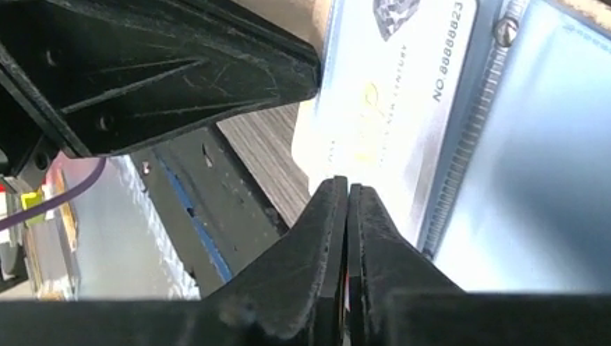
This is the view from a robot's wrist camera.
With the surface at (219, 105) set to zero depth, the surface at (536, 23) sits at -8.3 centimetres.
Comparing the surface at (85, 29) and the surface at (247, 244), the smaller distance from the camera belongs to the surface at (85, 29).
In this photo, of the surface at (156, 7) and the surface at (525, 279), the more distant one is the surface at (156, 7).
